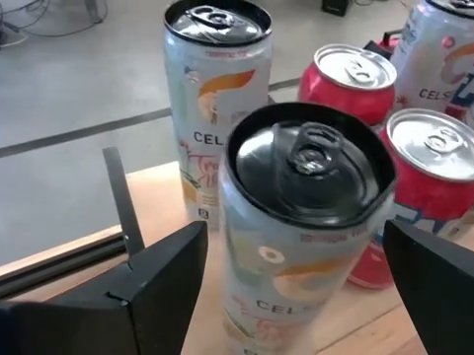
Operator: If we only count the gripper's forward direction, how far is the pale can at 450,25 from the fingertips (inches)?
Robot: 5.2 in
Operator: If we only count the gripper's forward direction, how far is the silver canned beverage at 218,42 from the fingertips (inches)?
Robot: 2.3 in
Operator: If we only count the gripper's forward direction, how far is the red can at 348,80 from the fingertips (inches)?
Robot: 4.4 in
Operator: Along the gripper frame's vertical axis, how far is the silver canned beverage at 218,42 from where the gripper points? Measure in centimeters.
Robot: Up: 6.5 cm
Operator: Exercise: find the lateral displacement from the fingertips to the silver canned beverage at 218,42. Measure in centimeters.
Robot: Left: 3.3 cm
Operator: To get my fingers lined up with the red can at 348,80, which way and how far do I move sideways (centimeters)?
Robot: Right: 3.8 cm
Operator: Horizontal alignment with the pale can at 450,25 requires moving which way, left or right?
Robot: Right
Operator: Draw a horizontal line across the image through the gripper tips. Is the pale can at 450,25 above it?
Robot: Yes
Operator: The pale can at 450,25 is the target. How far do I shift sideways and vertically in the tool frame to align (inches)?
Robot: Right: 4.2 in, then up: 3.2 in
